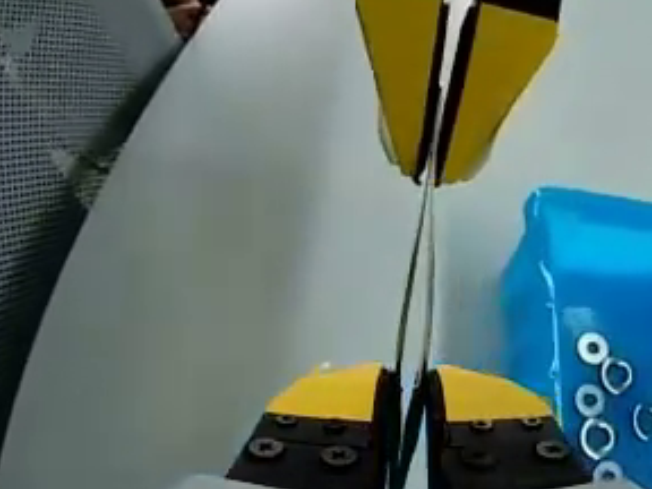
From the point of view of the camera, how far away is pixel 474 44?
10.1 cm

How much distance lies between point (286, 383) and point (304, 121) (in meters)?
0.15

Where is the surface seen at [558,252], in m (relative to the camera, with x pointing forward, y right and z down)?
(0.206, 0.107, 0.007)

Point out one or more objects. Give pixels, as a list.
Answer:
- tweezers (417, 245)

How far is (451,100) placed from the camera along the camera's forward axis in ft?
0.36

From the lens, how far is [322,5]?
347 mm

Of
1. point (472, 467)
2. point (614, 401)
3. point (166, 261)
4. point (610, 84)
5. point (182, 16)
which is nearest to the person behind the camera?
point (472, 467)

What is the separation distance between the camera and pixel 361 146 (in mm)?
265

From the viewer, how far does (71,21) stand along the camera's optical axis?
0.771 feet

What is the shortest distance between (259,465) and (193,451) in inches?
4.68

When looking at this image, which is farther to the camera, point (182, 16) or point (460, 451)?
point (182, 16)

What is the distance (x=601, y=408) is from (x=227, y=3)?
14.71 inches

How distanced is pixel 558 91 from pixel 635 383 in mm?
217

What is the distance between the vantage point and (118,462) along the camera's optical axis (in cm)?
16.9

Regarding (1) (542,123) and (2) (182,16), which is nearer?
(1) (542,123)

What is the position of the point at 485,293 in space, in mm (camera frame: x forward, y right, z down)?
(217, 74, 25)

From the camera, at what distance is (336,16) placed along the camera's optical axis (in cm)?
33.9

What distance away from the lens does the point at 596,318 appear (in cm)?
20.4
